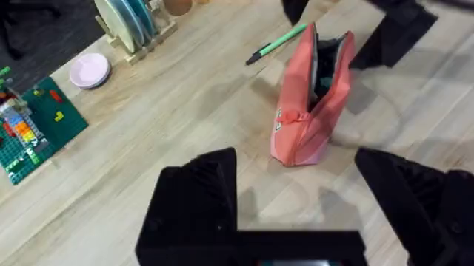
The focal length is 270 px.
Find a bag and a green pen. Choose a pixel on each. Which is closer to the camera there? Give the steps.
Bag: pixel (306, 140), depth ≈ 37.5 cm
Green pen: pixel (270, 46), depth ≈ 51.2 cm
Comparison: 37.5 < 51.2
Closer to the camera: bag
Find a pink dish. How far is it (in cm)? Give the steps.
Pixel: (89, 72)
Opposite edges: (75, 85), (104, 56)
Apparent size = √((104 - 75)² + (85 - 56)²) = 41 px
Actual size ≈ 7.8 cm
Distance = focal length × actual size / apparent size = 270 × 7.8 / 41 = 51.4 cm
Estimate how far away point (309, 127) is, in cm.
36.5
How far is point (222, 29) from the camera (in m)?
0.553
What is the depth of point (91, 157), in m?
0.480
